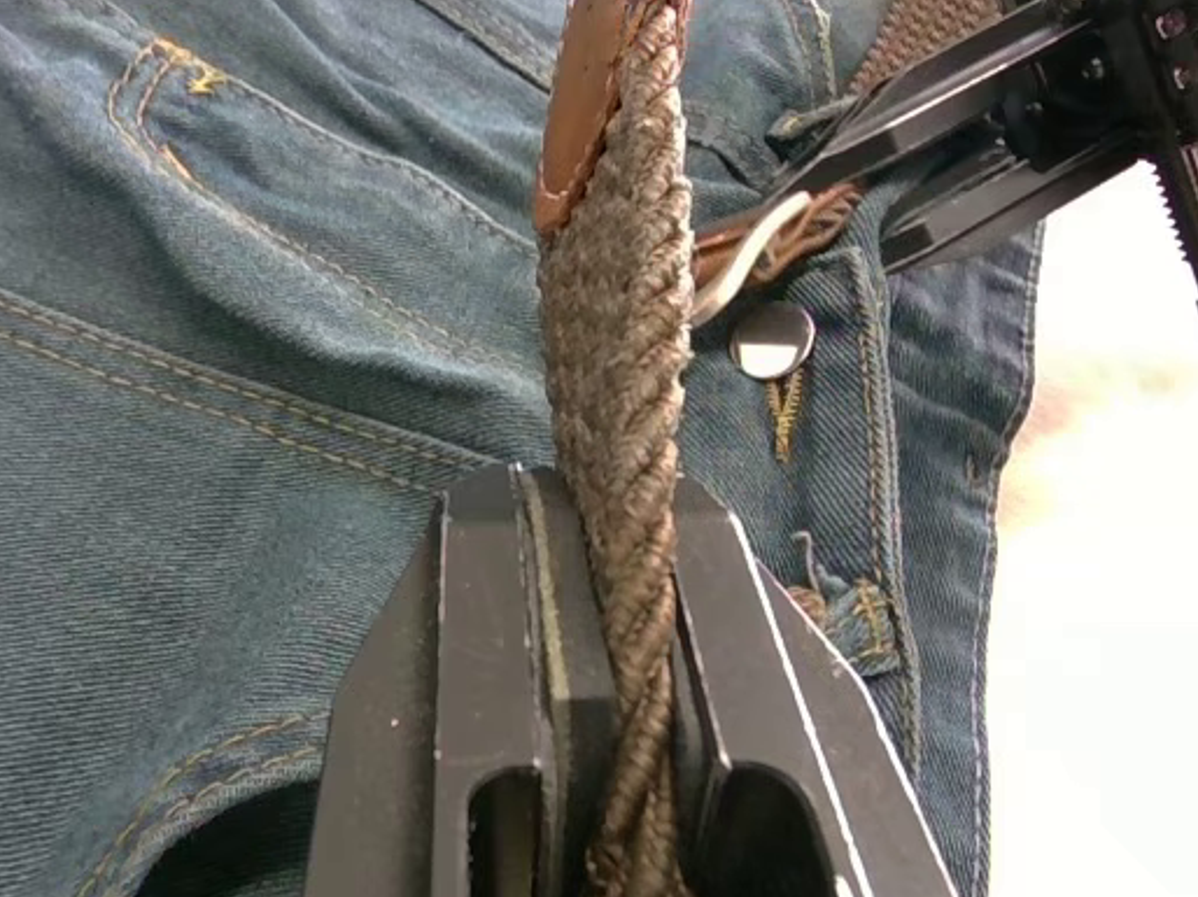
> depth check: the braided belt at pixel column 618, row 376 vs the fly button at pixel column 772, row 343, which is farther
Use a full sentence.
For the braided belt at pixel column 618, row 376 versus the fly button at pixel column 772, row 343, the deeper object is the fly button.
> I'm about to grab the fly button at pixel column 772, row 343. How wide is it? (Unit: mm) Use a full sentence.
Edge to edge, the fly button at pixel column 772, row 343 spans 18 millimetres.
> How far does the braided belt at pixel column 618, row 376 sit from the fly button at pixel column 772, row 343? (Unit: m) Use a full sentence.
distance from the fly button at pixel column 772, row 343 to the braided belt at pixel column 618, row 376 is roughly 0.143 metres
